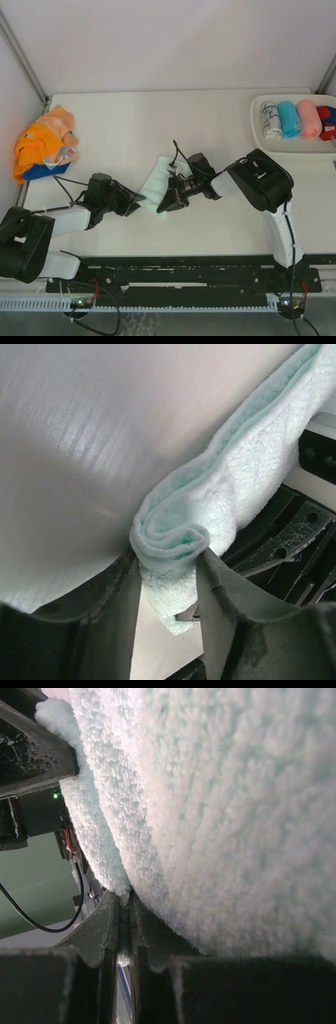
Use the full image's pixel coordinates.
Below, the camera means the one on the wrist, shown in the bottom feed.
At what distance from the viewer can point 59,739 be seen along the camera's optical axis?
0.386ft

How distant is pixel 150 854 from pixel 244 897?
0.044 meters

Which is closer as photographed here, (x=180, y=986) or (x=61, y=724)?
(x=180, y=986)

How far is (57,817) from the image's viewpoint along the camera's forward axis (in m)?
0.412

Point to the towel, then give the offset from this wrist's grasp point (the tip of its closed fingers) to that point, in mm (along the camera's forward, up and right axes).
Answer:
(263, 814), offset (-90, 25, 39)

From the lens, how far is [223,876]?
0.239ft

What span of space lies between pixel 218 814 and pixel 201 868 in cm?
1.7

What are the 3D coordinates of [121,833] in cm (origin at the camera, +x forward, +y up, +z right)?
(11.7, 0.9, -1.8)

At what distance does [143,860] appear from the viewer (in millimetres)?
111

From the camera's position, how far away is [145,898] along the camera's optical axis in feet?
0.383

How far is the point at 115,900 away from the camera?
0.391 ft

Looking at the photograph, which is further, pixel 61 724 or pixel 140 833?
pixel 61 724

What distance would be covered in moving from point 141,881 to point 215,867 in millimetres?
47

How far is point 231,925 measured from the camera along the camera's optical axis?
7.5cm

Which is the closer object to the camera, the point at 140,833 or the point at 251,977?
the point at 251,977

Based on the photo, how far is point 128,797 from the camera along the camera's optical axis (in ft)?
0.352

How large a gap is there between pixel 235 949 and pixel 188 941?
16mm

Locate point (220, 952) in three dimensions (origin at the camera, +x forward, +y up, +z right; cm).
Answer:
(8.2, -2.5, 1.4)
